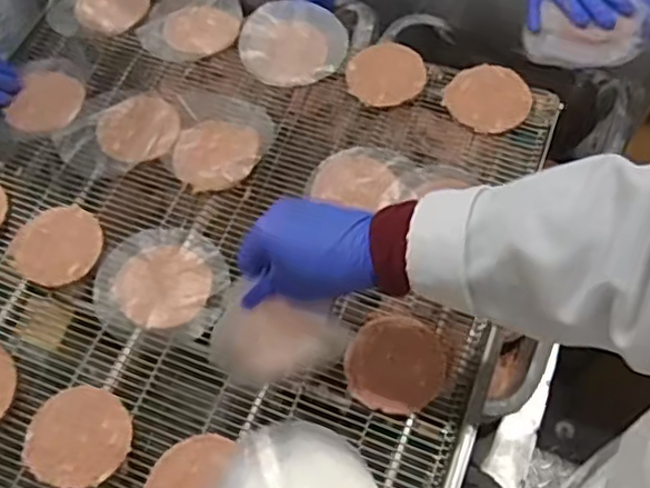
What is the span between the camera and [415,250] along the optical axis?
1.440 feet

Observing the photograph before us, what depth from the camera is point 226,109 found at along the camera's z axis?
741 millimetres

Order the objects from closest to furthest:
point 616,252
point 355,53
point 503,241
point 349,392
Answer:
point 616,252 → point 503,241 → point 349,392 → point 355,53

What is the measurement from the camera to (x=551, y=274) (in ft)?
1.324

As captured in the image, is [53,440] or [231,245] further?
[231,245]

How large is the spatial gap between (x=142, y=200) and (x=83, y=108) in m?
0.139

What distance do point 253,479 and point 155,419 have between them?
16.3 centimetres

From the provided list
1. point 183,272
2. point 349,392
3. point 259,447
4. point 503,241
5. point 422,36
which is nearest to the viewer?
point 503,241

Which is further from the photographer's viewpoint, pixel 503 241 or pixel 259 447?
pixel 259 447

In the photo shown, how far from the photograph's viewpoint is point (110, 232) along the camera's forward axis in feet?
2.239

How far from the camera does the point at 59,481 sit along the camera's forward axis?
0.575 m

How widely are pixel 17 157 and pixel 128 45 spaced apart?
0.579 ft

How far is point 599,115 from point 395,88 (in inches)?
16.25

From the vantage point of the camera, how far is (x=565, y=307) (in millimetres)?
407

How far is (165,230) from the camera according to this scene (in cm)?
68.0

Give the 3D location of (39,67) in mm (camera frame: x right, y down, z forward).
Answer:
(-320, -199, 784)

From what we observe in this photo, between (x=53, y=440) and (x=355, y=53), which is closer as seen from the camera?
(x=53, y=440)

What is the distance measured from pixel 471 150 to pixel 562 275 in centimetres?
33.3

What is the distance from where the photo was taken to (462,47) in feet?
3.327

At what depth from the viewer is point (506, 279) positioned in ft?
1.398

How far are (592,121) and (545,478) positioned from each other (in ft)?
2.218

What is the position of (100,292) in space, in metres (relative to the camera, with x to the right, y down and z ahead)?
(-0.211, 0.046, 0.654)

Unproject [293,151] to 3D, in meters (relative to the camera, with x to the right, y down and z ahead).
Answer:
(-0.032, -0.096, 0.718)
